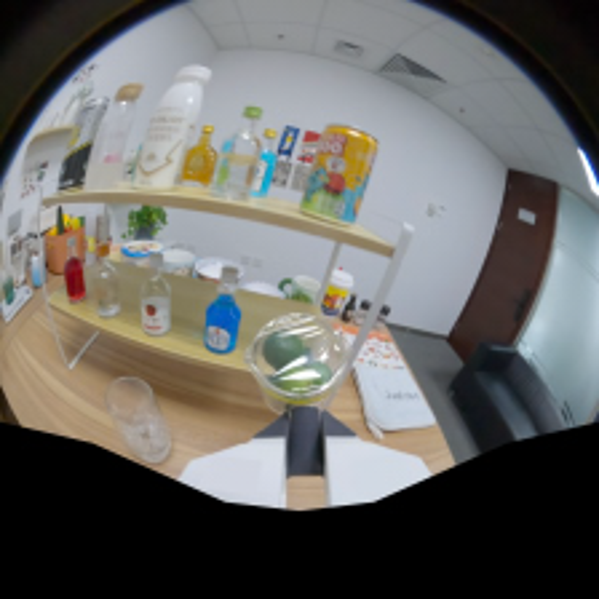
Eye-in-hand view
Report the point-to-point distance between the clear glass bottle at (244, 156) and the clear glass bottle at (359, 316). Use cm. About 65.0 cm.
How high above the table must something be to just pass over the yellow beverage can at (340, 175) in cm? About 41.2 cm.
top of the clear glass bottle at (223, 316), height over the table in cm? About 25.7 cm.
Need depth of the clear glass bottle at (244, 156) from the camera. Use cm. About 16.9 cm.
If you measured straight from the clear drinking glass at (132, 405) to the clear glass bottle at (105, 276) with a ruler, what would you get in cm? About 16.6 cm.
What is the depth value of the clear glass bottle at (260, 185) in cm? About 26.9 cm.
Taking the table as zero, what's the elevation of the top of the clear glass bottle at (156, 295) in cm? About 22.9 cm.
